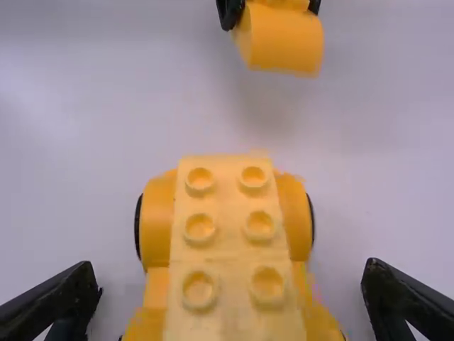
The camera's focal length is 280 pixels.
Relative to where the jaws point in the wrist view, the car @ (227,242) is 2.4 centimetres up.
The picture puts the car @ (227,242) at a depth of 7.4 centimetres.
